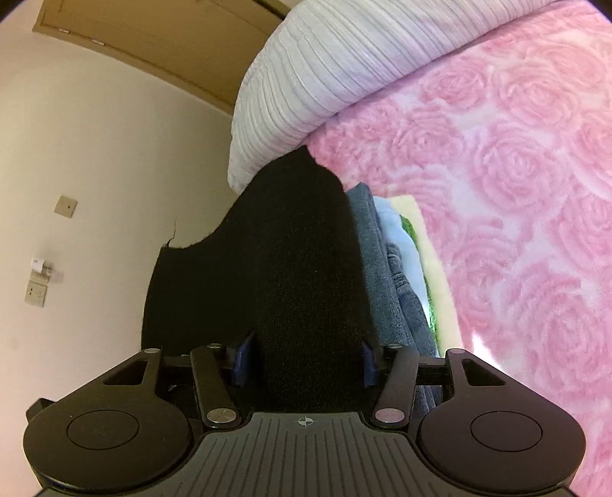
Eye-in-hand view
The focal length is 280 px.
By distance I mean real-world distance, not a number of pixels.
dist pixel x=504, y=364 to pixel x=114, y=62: 1.944 m
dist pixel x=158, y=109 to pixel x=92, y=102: 0.380 m
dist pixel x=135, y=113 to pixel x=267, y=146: 1.143 m
